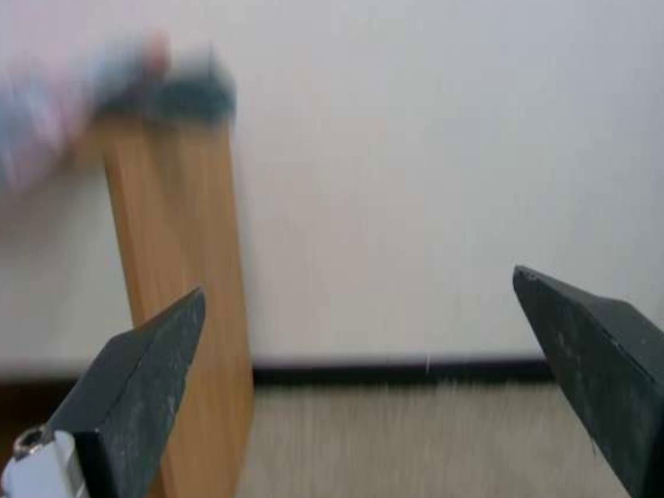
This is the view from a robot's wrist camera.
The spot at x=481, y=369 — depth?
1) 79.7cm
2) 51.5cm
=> 1
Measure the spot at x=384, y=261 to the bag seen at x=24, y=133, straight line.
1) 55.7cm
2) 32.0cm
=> 1
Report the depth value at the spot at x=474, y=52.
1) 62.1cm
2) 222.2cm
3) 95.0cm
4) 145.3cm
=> 1
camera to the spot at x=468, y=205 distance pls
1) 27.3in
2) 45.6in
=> 1
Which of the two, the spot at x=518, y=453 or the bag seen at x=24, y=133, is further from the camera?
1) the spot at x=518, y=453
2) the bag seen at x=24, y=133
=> 1
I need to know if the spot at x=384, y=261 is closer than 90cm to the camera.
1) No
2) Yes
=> 2
